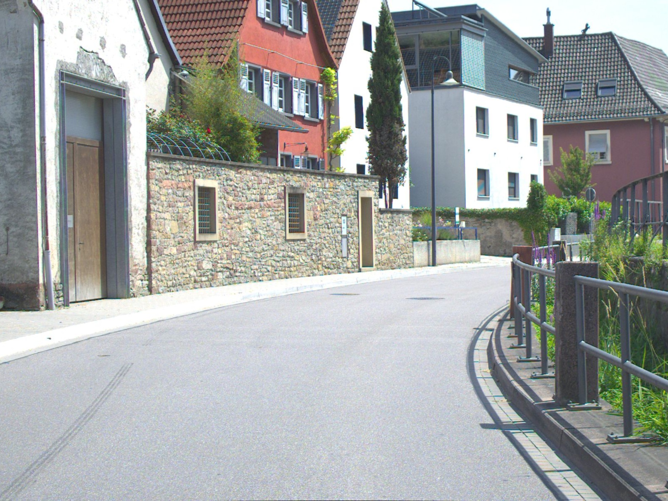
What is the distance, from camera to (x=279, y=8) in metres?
43.0

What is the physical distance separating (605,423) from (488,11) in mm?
57602

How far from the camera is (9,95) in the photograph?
80.0ft

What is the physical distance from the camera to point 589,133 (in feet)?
261

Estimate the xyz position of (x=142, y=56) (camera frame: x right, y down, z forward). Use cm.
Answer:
(-388, -391, 2902)

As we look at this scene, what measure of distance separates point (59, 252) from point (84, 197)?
8.63 feet

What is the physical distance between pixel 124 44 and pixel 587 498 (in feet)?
70.1

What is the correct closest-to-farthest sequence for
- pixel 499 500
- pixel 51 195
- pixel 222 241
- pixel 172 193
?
1. pixel 499 500
2. pixel 51 195
3. pixel 172 193
4. pixel 222 241

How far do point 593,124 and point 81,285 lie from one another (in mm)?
57252

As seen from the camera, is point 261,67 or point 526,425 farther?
point 261,67

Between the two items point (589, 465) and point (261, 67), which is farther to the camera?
point (261, 67)

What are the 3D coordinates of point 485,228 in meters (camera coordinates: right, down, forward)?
(6.51, -0.93, 61.57)

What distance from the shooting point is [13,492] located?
8264mm

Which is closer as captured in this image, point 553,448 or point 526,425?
point 553,448

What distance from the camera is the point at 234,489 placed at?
8.46 m

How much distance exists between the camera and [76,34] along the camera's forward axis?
25691 millimetres

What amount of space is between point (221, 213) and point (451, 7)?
36.0 meters

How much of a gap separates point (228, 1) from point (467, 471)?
34.3 m

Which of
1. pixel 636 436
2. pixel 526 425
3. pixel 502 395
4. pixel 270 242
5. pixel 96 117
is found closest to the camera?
pixel 636 436

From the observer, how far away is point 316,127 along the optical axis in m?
45.8

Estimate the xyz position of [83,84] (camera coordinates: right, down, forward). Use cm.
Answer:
(-458, -303, 2616)

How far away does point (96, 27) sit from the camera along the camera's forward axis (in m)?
26.7

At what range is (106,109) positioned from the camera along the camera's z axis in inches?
1118
